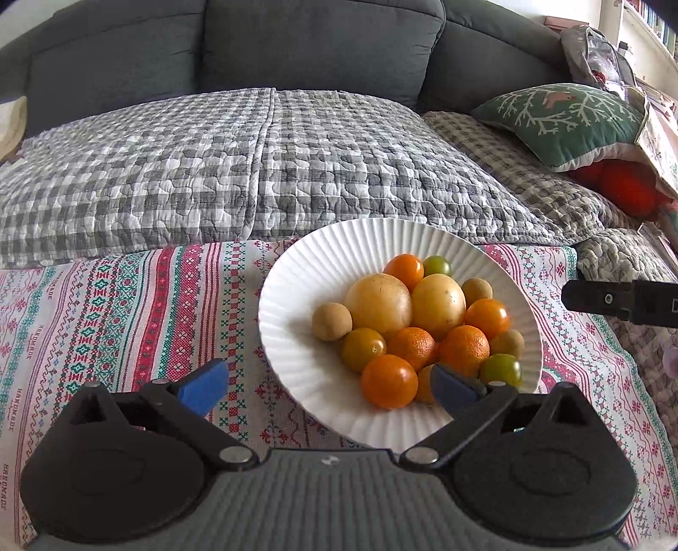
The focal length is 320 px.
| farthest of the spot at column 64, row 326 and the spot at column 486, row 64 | The spot at column 486, row 64. |
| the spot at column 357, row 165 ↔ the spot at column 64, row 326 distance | 34.5 cm. |
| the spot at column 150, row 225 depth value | 27.0 cm. |
